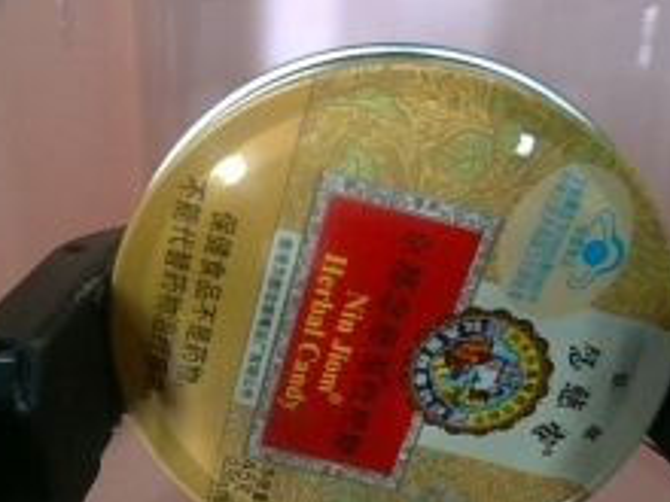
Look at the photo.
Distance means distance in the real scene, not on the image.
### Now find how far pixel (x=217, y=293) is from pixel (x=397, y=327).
approx. 2.2 cm

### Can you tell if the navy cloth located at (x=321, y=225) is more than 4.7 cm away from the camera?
not found

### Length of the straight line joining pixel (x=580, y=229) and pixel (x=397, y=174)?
approx. 2.2 cm

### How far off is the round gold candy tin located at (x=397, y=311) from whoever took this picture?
approx. 7.8 cm

